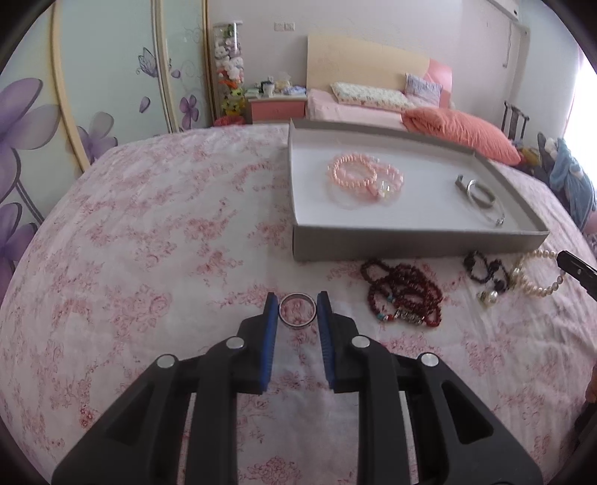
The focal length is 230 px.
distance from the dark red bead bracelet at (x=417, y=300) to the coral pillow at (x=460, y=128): 49.2in
